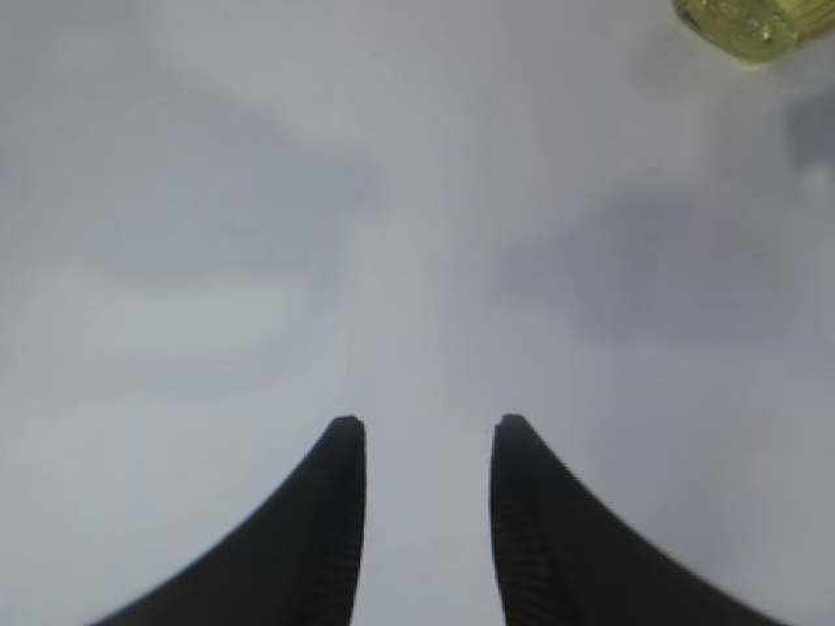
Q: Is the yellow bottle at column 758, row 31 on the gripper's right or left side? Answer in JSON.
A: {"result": "right"}
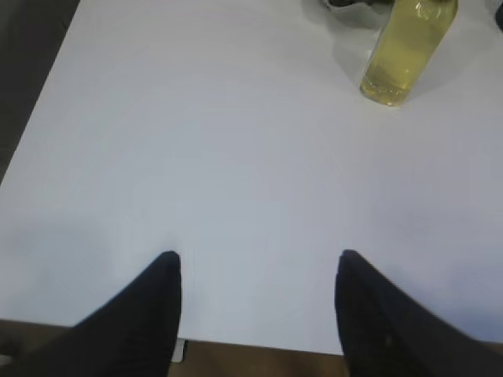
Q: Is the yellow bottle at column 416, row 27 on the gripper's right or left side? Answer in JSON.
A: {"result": "right"}
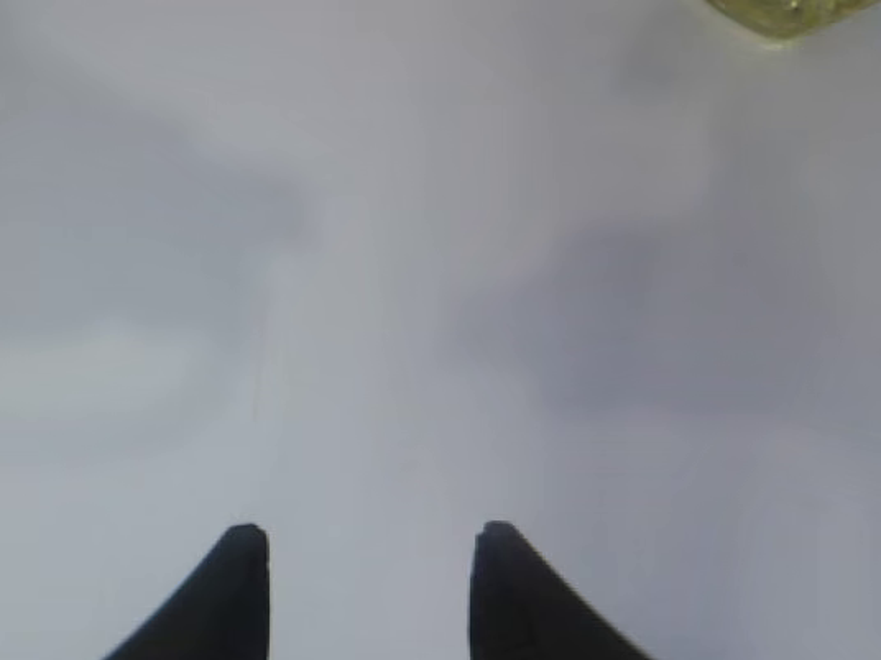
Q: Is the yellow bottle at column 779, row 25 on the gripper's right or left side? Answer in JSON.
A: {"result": "right"}
